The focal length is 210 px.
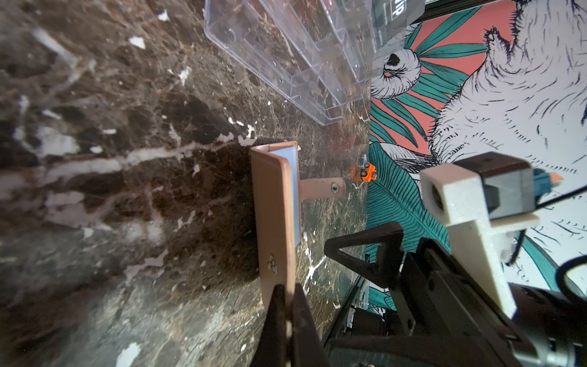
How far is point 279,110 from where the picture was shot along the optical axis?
0.193 metres

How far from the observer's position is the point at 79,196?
0.076 m

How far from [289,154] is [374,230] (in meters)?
0.114

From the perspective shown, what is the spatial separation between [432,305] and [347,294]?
31.0 cm

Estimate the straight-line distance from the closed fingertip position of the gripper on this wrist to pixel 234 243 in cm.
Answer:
6.2

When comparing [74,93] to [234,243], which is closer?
[74,93]

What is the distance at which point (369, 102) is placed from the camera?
61.8 centimetres

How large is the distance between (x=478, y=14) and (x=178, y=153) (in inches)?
34.34

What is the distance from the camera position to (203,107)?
4.75 inches

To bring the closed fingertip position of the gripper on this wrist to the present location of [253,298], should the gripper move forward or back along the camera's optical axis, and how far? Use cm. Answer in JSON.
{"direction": "forward", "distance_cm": 6.9}

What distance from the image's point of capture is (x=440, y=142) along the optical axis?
2.007ft

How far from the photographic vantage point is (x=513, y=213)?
0.384ft

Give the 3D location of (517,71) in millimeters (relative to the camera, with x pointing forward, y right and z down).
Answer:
(537, 599, -261)

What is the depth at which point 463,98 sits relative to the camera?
1.934 feet

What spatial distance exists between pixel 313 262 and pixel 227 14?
259mm

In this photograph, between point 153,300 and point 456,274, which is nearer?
point 153,300

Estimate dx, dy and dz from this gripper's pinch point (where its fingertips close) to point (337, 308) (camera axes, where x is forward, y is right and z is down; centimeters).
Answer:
(28.7, 9.2, 17.6)

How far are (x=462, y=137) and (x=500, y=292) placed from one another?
0.613 m

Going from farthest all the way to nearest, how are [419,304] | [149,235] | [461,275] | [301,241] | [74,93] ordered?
1. [301,241]
2. [419,304]
3. [461,275]
4. [149,235]
5. [74,93]

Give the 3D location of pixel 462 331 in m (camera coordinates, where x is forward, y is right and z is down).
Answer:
(0.121, 0.102, 0.084)

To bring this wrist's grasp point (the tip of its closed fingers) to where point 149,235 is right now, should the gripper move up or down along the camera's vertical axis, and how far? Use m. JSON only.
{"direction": "up", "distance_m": 0.025}

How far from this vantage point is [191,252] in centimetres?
11.5

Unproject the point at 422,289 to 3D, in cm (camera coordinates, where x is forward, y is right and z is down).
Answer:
(17.6, 11.4, 8.9)

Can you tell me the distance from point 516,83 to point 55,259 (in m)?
0.862

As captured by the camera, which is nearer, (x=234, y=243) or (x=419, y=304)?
(x=234, y=243)

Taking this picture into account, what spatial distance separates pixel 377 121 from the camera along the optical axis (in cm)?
70.3

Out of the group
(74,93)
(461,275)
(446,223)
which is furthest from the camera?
(461,275)
